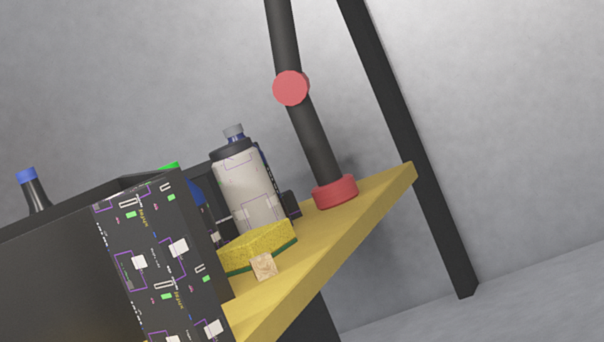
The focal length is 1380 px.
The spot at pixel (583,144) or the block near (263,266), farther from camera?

The spot at pixel (583,144), by depth.

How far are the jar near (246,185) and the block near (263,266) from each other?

Looks like 0.9 ft.

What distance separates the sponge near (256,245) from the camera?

It's roughly 5.9 ft from the lens.

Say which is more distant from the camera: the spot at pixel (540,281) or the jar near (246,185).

The spot at pixel (540,281).

